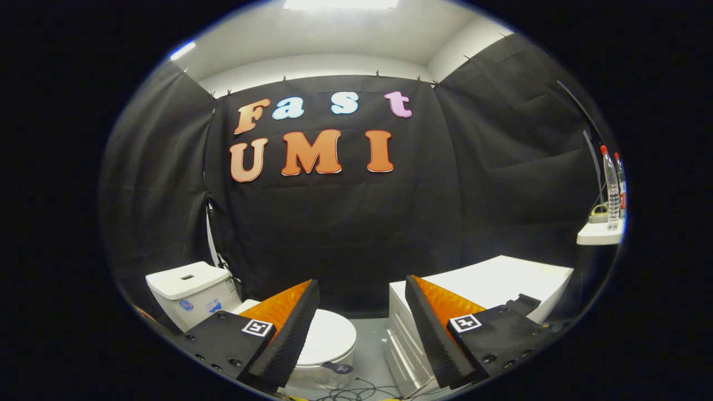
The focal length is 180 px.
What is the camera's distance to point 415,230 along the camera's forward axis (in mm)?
1110

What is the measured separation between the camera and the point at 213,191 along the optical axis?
1.021 meters

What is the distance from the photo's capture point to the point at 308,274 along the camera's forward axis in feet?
3.614

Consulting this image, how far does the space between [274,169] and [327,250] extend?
0.699 m

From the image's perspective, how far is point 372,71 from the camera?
1.183 meters

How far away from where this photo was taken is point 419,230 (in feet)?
3.646

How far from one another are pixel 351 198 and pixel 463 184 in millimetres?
791

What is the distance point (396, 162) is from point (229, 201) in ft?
4.091

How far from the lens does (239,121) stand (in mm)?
1039

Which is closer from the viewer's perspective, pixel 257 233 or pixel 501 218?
pixel 501 218

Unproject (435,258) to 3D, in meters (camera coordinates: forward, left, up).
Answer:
(1.118, -0.511, -0.439)

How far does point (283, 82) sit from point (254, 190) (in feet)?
3.573

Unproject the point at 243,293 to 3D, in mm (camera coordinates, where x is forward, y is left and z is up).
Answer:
(1244, 1158, -1010)

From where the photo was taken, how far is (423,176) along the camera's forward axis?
1.119 meters

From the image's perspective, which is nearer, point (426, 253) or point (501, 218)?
point (501, 218)

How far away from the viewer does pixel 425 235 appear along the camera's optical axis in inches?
43.84

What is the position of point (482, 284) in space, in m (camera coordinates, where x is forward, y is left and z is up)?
(0.416, -0.387, -0.296)

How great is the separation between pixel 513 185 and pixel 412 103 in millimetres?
997

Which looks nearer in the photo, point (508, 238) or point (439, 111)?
point (508, 238)

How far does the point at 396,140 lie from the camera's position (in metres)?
1.114

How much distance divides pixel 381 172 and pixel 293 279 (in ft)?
3.433
